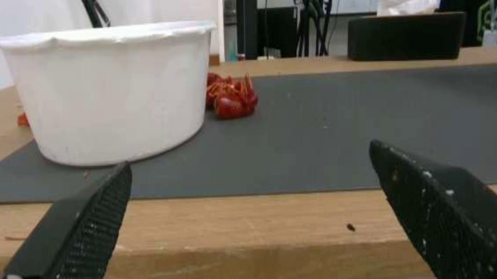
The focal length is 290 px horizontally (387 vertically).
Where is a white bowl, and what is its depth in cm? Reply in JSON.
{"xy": [112, 95], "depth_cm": 24.3}
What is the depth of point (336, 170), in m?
0.24
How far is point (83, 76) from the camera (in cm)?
23.3
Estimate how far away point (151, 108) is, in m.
0.26
